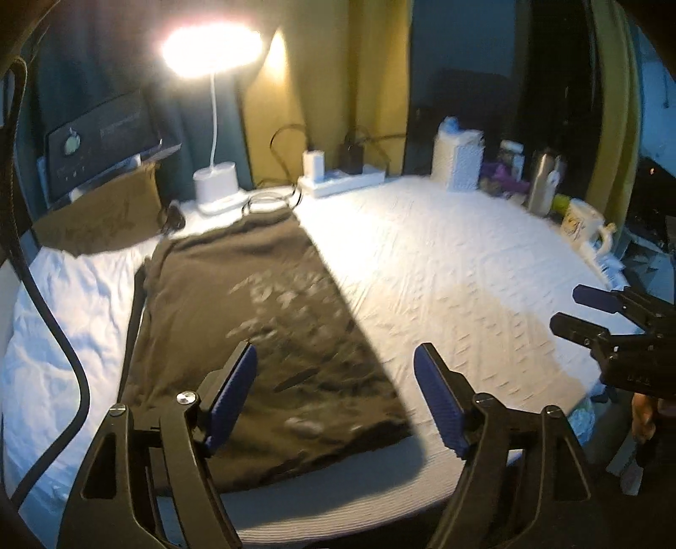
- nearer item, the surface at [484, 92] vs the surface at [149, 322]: the surface at [149, 322]
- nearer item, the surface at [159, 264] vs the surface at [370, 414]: the surface at [370, 414]
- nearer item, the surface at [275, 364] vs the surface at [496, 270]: the surface at [275, 364]
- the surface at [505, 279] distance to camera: 32.0 centimeters
